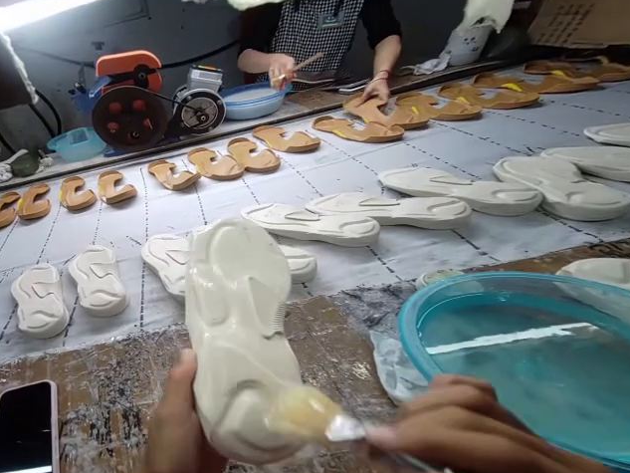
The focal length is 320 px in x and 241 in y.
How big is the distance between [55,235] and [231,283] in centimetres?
65.8

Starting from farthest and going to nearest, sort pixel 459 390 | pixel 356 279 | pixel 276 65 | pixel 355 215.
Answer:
1. pixel 276 65
2. pixel 355 215
3. pixel 356 279
4. pixel 459 390

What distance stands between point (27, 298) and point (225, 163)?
0.685 m

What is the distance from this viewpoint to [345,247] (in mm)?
631

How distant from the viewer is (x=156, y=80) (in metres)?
0.839

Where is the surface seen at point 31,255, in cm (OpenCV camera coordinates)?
(-60.4, 4.3, 54.0)

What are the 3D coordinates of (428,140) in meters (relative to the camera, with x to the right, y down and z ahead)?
(0.227, -0.290, 0.996)

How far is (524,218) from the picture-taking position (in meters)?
0.721

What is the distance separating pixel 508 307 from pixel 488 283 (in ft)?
0.144

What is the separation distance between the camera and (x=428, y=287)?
42.4 cm

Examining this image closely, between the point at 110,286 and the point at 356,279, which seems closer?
the point at 110,286

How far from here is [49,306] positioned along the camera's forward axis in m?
0.389

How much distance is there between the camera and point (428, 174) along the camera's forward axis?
0.811 metres

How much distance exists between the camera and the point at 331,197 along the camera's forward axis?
759mm

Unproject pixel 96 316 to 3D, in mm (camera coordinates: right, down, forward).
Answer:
(-329, 167, 417)

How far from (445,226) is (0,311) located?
81.0 centimetres

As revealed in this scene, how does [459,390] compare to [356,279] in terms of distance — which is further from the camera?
[356,279]

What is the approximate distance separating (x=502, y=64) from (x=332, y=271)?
116.2 cm

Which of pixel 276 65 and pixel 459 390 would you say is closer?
pixel 459 390

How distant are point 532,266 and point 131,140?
3.143 feet

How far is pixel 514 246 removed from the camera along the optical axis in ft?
2.173

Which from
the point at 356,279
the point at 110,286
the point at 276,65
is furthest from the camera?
the point at 276,65

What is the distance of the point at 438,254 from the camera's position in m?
0.629
